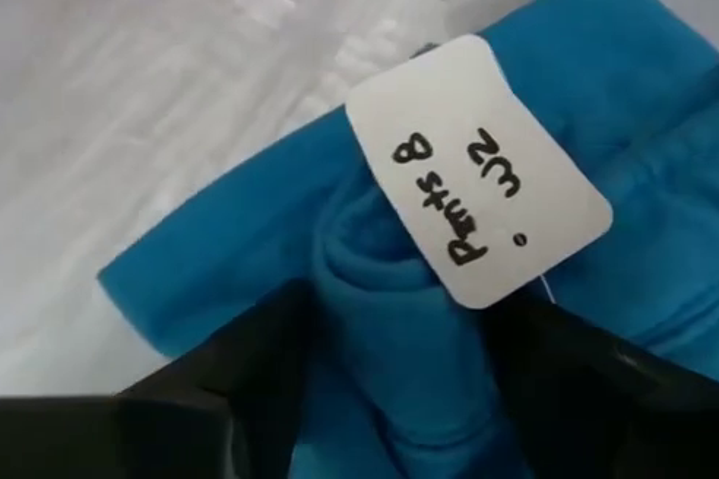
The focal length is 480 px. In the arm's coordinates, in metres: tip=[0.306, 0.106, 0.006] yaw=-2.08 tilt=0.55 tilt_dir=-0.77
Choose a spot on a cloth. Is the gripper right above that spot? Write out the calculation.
Cloth: pixel (705, 192)
Spot straight below the gripper: (397, 303)
Offset right in the image: about 0.066 m
Offset up in the image: about 0.025 m
Image right, in the arm's axes = (cos(yaw), sin(yaw)) = (cos(-2.08), sin(-2.08)) = (-0.487, -0.873)
Image up, in the arm's axes = (-sin(yaw), cos(yaw)) = (0.873, -0.487)
Move = offset right * image right + offset up * image up = 0.066 * (-0.487, -0.873) + 0.025 * (0.873, -0.487) = (-0.010, -0.070) m
Target = tip + move = (0.306, 0.106) + (-0.010, -0.070) = (0.296, 0.036) m
Distance to move = sqrt((-0.010)^2 + (-0.070)^2) = 0.071 m
Lined up (within 0.02 m)? 0.071 >= 0.02, so no
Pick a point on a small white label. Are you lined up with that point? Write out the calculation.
Small white label: pixel (497, 202)
Spot straight below the gripper: (397, 303)
Offset right in the image: about 0.017 m
Offset up in the image: about 0.021 m
Image right, in the arm's axes = (cos(yaw), sin(yaw)) = (cos(-2.08), sin(-2.08)) = (-0.487, -0.873)
Image up, in the arm's axes = (-sin(yaw), cos(yaw)) = (0.873, -0.487)
Move = offset right * image right + offset up * image up = 0.017 * (-0.487, -0.873) + 0.021 * (0.873, -0.487) = (0.010, -0.025) m
Target = tip + move = (0.306, 0.106) + (0.010, -0.025) = (0.316, 0.081) m
Distance to move = sqrt(0.010^2 + (-0.025)^2) = 0.027 m
Lined up (within 0.02 m)? 0.027 >= 0.02, so no
